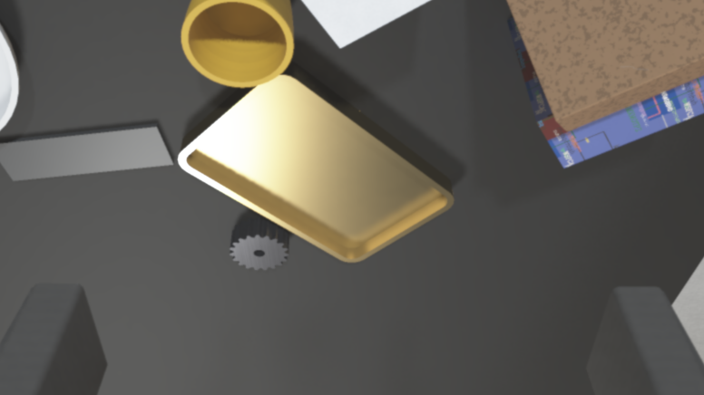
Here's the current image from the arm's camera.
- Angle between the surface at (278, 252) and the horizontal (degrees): 1
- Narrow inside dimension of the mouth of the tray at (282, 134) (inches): 3
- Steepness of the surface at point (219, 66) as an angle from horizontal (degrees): 88
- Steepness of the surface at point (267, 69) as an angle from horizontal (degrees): 88
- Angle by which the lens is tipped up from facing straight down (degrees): 49
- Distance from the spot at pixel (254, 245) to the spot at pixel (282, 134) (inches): 4
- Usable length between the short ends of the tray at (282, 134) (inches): 6
